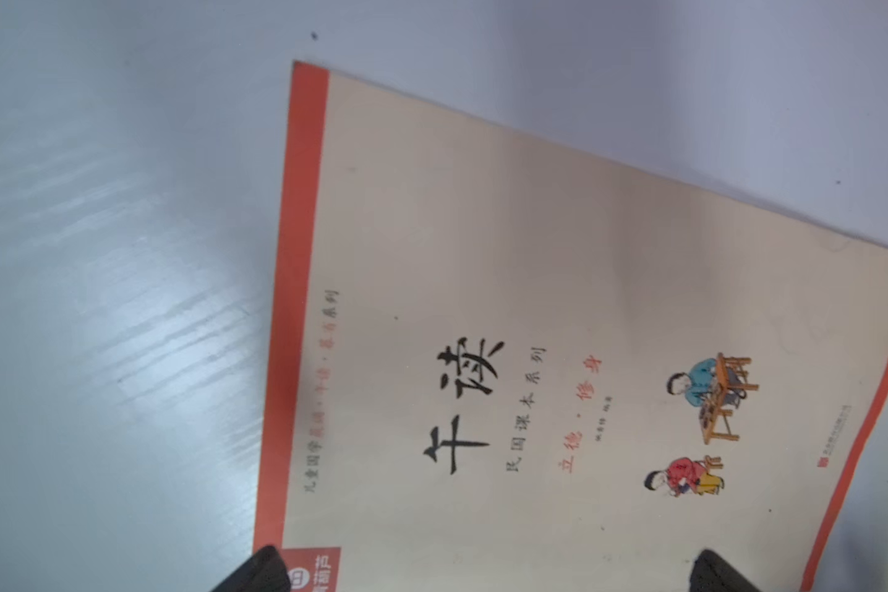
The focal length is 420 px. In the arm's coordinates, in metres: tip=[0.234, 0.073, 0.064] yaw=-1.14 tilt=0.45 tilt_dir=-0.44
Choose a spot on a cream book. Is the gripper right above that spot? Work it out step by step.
Cream book: at (585, 360)
Where the gripper would land: (439, 465)
Gap right in the picture ≈ 0.052 m
Gap up in the picture ≈ 0.030 m
Picture right, in the arm's axes = (cos(yaw), sin(yaw)) = (cos(-1.14), sin(-1.14)) = (0.418, -0.909)
Picture up, in the arm's axes = (-sin(yaw), cos(yaw)) = (0.909, 0.418)
Move = gap right · picture right + gap up · picture up = 0.052 · (0.418, -0.909) + 0.030 · (0.909, 0.418) = (0.049, -0.035) m
New position = tip + move = (0.234, 0.073) + (0.049, -0.035) = (0.283, 0.038) m
Distance to move = √(0.049² + (-0.035)²) = 0.060 m
Lined up (within 0.02 m)? 0.060 ≥ 0.02, so no
